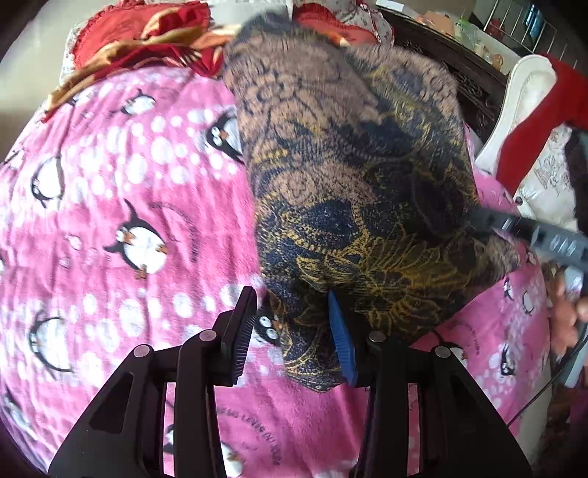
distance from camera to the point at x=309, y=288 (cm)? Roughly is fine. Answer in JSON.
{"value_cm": 11}
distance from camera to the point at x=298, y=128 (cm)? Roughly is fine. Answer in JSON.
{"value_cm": 12}
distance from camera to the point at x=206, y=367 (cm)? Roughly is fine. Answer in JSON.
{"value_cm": 6}
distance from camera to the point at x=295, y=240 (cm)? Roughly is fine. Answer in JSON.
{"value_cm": 11}
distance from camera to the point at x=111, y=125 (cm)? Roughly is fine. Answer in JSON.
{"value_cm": 14}
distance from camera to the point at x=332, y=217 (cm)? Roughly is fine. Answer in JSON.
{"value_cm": 11}
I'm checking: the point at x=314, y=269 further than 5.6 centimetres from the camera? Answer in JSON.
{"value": true}
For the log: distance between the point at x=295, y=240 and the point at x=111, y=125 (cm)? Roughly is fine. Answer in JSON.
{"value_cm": 20}
